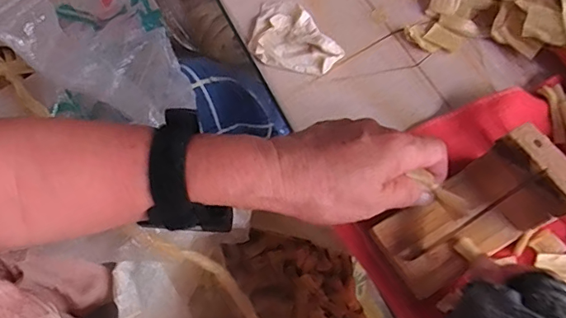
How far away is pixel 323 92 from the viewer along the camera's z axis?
1.363 feet

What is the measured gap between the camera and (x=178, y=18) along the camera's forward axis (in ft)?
2.973

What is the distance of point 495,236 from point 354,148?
138 mm

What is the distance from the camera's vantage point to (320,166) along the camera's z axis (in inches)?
11.07

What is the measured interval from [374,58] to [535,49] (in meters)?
0.131

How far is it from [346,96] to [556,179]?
0.557 ft

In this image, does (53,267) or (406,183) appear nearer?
(406,183)

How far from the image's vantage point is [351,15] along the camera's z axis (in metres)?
0.449

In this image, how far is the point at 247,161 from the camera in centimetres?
27.5

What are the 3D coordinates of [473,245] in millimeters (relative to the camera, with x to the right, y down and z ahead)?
(131, 61, 342)

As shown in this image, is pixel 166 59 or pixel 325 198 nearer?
pixel 325 198

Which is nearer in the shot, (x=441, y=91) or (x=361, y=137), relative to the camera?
(x=361, y=137)

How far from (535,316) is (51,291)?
1.143 feet

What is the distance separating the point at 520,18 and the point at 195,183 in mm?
320

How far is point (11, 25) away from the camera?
35.9 cm

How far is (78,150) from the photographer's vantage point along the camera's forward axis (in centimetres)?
26.6

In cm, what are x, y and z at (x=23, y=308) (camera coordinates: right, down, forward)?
(-11.9, 6.9, 20.6)

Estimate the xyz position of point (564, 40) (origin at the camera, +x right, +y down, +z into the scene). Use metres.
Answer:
(0.224, -0.094, 0.407)

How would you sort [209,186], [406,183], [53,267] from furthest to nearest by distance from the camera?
[53,267] → [406,183] → [209,186]

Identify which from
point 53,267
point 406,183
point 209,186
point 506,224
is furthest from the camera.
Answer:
point 53,267

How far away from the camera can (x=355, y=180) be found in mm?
284

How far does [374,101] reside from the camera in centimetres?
41.3
